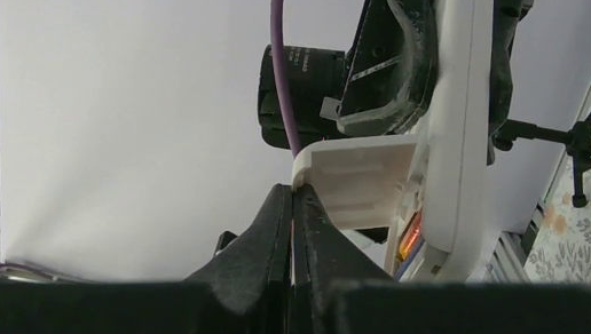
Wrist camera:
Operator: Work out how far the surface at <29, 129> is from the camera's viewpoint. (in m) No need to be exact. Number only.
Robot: 0.89
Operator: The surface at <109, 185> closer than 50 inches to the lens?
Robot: yes
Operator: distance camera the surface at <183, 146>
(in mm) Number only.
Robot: 869
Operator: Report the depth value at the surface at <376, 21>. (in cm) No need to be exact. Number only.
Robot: 22
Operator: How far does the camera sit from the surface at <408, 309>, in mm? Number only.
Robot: 33
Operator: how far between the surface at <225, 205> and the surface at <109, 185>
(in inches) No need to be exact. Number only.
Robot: 9
